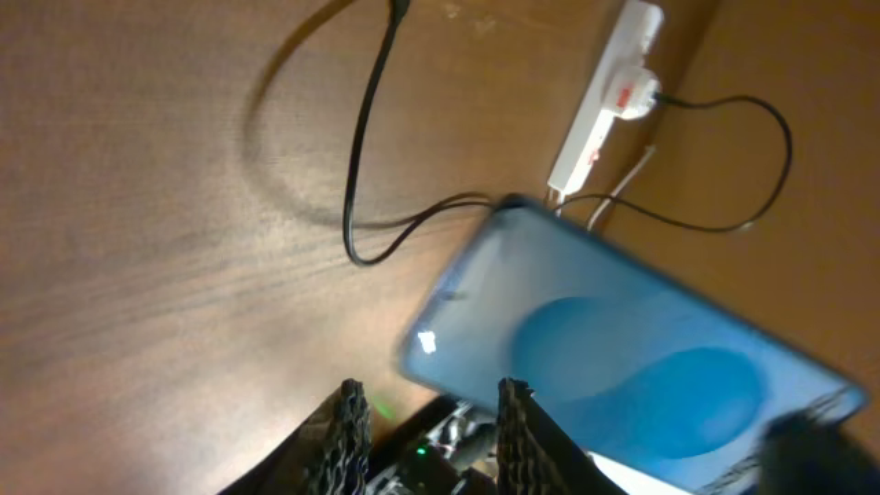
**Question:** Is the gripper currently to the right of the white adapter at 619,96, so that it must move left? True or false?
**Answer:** False.

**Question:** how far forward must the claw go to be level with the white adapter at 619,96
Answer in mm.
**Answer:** 395

